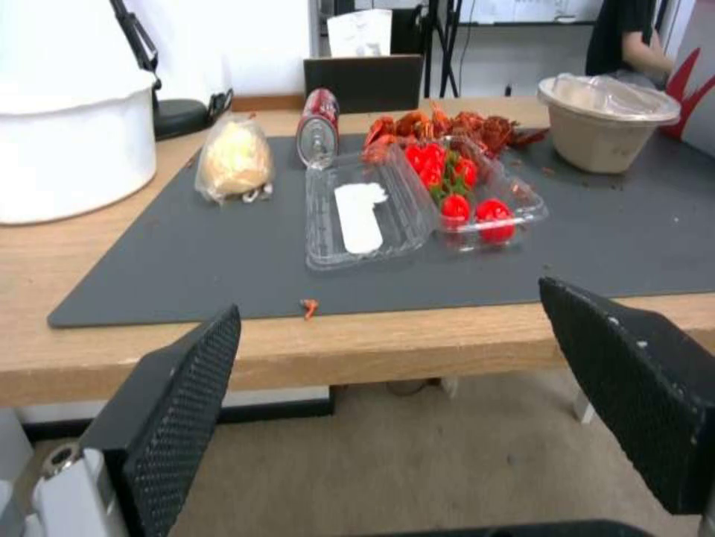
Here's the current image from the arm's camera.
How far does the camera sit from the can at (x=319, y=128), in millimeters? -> around 459 millimeters
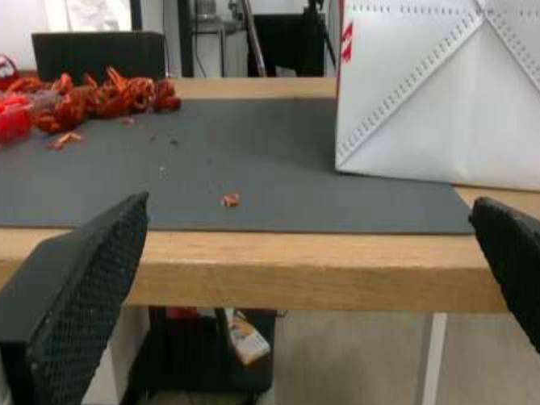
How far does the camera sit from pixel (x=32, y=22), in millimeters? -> around 806 millimeters
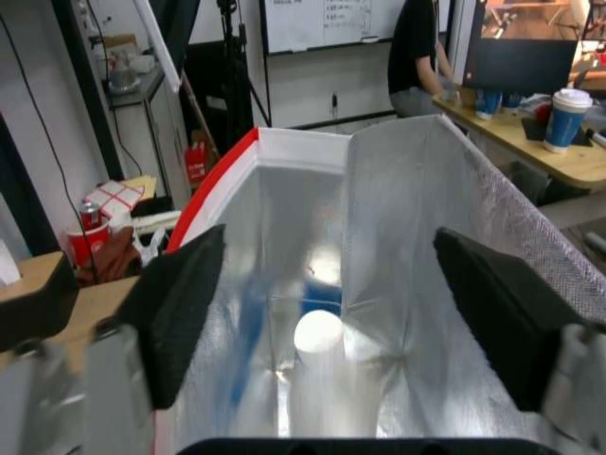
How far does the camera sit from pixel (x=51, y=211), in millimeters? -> around 821 millimeters
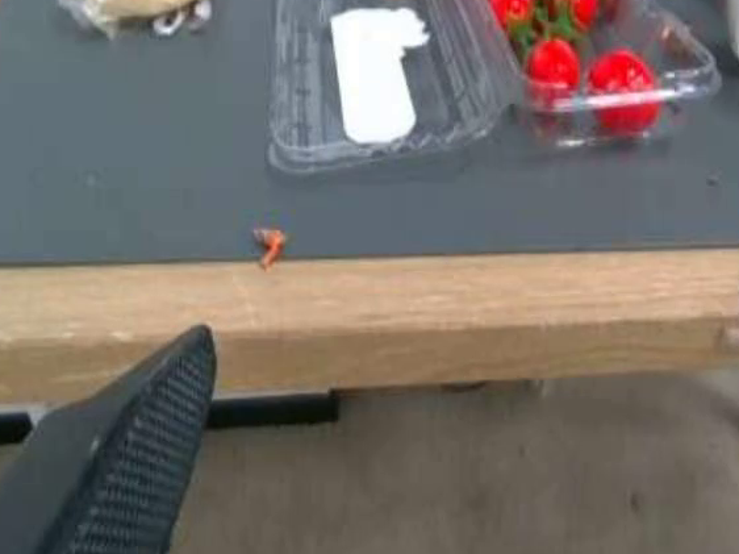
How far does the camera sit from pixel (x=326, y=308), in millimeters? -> around 230 millimeters
